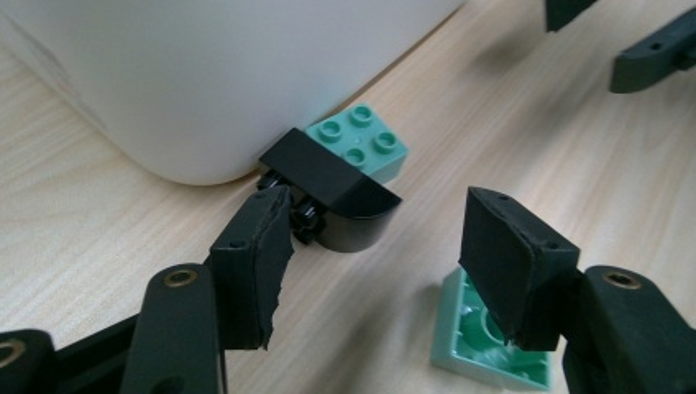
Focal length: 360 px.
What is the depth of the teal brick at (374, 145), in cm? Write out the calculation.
Real span ~ 3.4 cm
Opposite edges: (331, 116), (400, 163)
Apparent span = sqrt((400 - 331)**2 + (163 - 116)**2) = 83 px
Depth = focal length * real span / apparent span = 360 * 3.4 / 83 = 14.7 cm
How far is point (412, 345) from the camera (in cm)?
12.8
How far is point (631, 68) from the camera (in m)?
0.132
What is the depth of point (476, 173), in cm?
17.1
